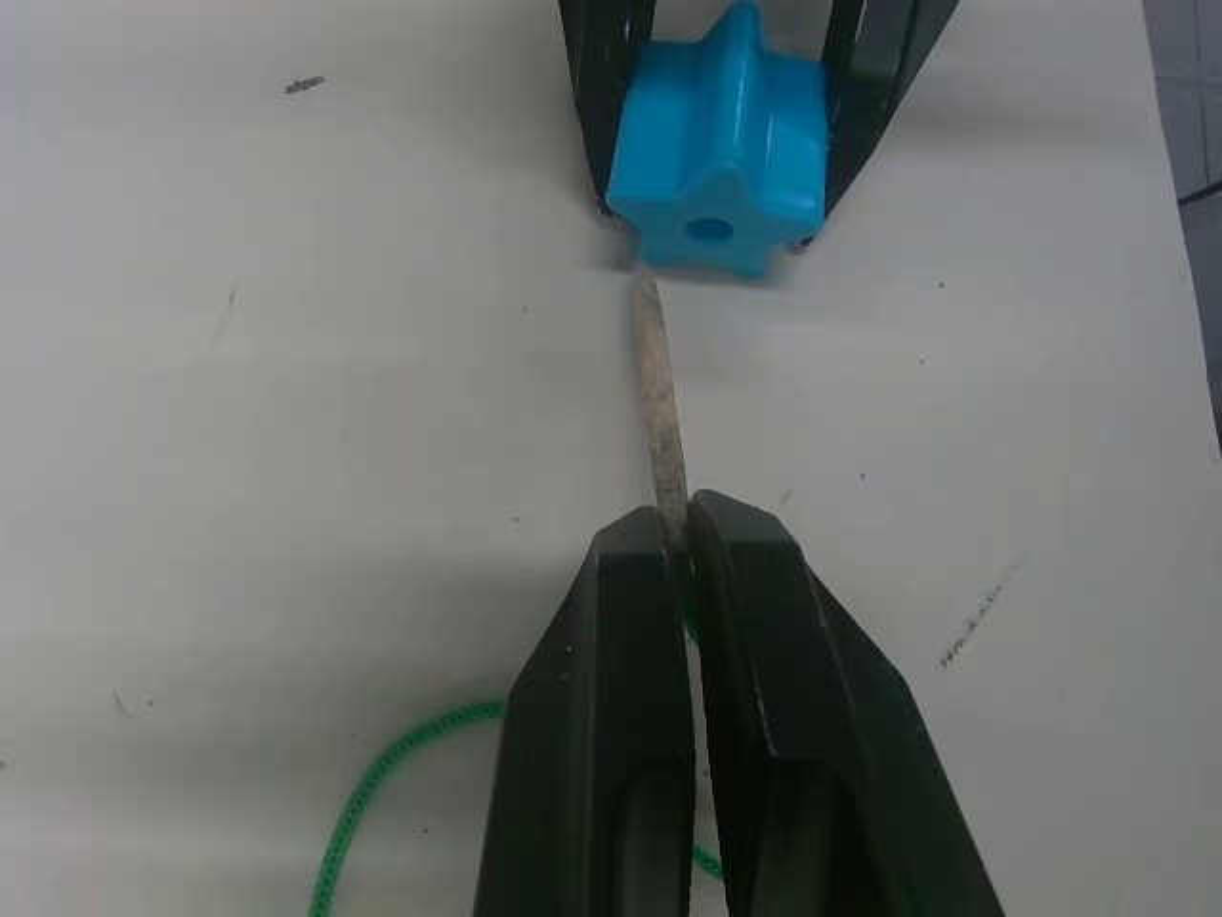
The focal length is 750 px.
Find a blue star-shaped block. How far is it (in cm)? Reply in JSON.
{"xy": [718, 170], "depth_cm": 10.6}
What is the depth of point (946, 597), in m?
0.12
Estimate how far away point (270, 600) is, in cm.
12.0
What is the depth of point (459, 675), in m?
0.12
